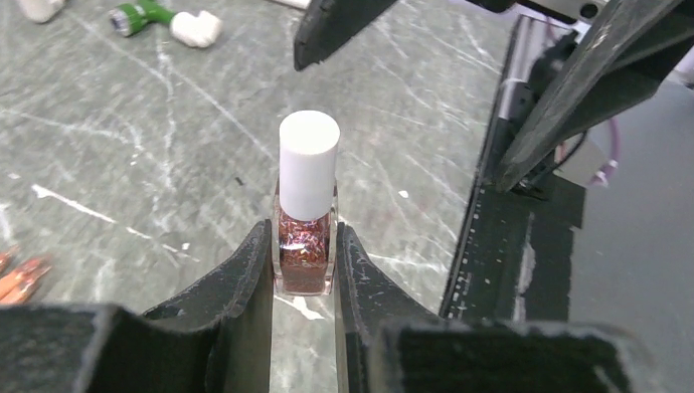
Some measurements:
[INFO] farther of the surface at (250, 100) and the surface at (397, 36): surface at (397, 36)
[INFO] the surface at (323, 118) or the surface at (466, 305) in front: surface at (323, 118)
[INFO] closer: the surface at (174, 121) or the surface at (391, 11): surface at (174, 121)
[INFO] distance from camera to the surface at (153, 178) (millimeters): 461
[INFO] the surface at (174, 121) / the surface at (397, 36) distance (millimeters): 360
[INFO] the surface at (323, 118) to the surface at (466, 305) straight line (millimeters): 376
